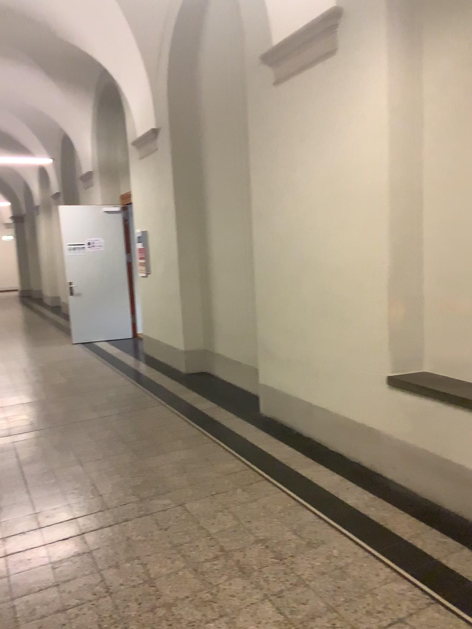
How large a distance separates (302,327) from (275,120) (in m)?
1.66

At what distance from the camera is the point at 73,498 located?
130 inches

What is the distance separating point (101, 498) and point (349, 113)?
2944 mm

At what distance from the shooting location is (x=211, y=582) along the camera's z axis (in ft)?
7.93

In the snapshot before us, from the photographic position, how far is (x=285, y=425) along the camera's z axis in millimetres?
4438

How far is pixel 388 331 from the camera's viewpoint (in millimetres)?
3295

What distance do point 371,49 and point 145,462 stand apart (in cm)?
316

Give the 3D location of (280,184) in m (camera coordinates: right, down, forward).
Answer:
(0.36, -0.99, 4.20)

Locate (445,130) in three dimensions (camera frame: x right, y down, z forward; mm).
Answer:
(1229, -1039, 3047)

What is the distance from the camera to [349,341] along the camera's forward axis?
3.65m

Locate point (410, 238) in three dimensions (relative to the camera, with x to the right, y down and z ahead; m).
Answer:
(1.10, -0.43, 3.27)

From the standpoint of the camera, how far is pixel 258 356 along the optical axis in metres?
4.82

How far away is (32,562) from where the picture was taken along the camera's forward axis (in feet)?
8.67

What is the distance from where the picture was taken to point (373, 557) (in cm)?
255

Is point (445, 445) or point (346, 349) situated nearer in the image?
point (445, 445)

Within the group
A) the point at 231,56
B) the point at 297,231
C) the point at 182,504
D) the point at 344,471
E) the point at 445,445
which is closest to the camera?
the point at 445,445

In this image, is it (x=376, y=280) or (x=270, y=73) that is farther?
(x=270, y=73)

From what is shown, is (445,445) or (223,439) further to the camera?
(223,439)

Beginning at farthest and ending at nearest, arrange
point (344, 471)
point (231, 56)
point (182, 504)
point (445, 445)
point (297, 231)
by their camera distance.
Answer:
1. point (231, 56)
2. point (297, 231)
3. point (344, 471)
4. point (182, 504)
5. point (445, 445)

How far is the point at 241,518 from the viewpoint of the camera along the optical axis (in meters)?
2.97

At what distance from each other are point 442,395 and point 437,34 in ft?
6.88

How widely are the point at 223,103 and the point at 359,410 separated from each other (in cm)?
307

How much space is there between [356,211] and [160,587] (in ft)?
8.11
